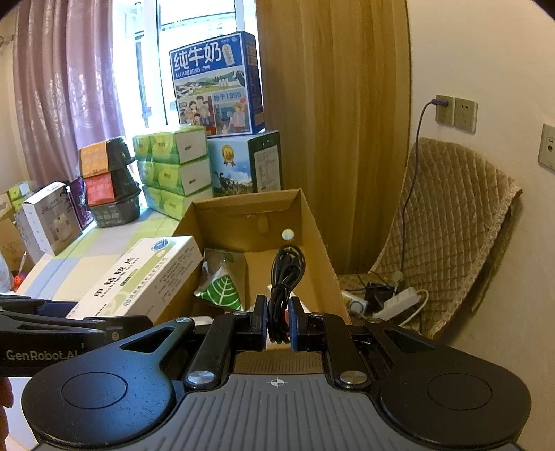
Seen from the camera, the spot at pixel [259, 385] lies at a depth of 2.1 inches.
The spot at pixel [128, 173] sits 26.7 inches from the camera.
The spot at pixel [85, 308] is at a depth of 6.2 inches.
